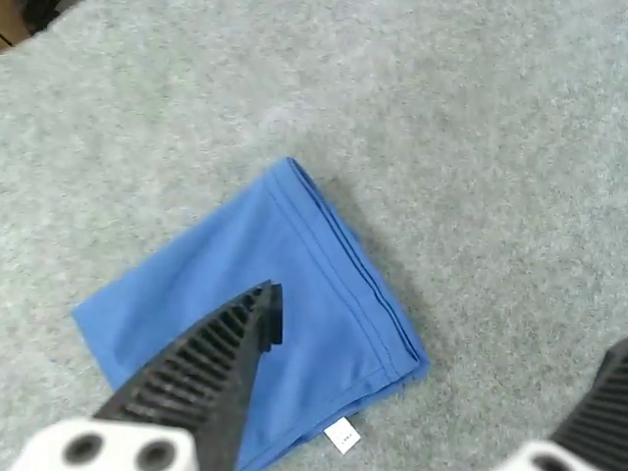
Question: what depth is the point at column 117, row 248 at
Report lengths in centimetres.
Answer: Close to 29.2 centimetres.

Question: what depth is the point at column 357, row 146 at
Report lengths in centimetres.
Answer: Close to 28.9 centimetres.

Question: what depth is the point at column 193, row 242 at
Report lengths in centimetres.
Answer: Close to 26.4 centimetres.

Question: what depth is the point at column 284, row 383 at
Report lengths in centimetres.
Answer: Close to 24.7 centimetres.

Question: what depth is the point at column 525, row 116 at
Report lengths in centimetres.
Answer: Close to 28.3 centimetres.

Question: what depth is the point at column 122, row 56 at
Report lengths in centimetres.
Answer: Close to 31.4 centimetres.

